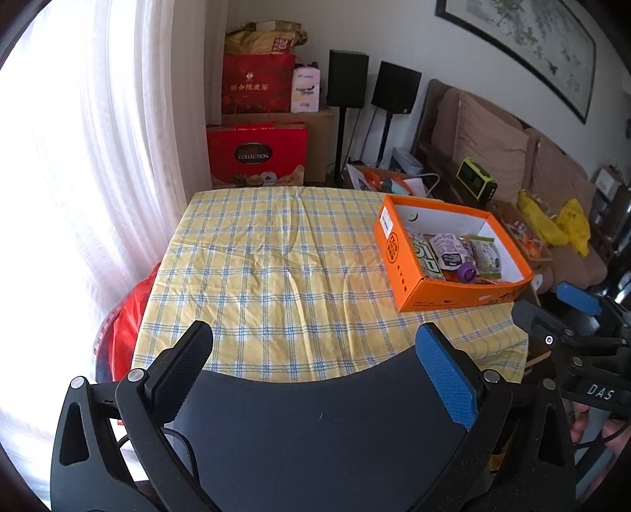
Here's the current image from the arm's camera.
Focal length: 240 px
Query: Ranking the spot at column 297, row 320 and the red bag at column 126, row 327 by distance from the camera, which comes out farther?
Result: The red bag at column 126, row 327
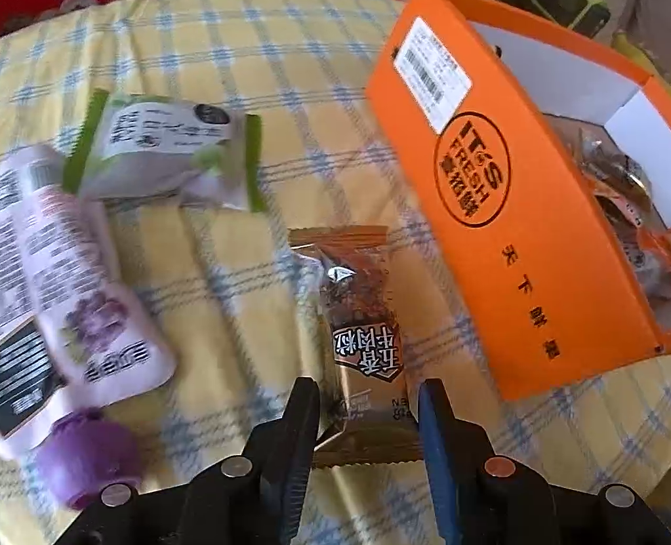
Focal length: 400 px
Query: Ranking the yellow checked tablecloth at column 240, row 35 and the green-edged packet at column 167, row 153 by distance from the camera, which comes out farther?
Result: The yellow checked tablecloth
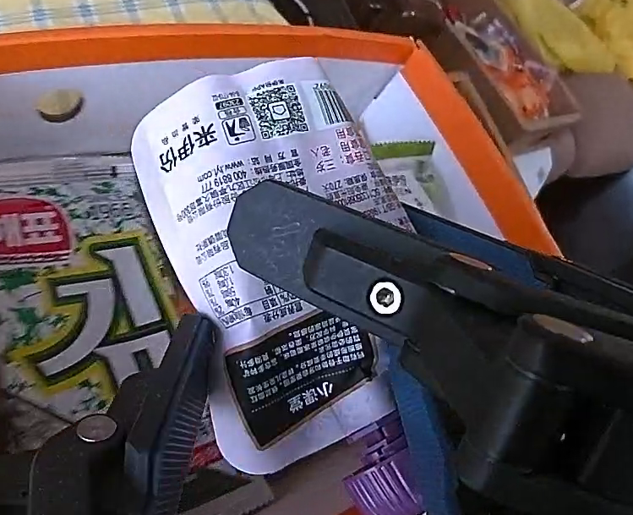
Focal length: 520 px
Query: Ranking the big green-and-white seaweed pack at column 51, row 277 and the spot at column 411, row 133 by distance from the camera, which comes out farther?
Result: The spot at column 411, row 133
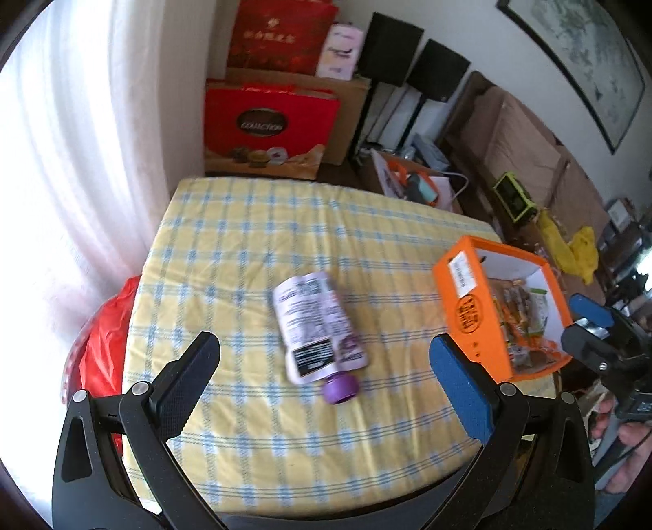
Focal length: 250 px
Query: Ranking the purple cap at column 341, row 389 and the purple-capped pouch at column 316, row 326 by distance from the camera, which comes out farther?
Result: The purple-capped pouch
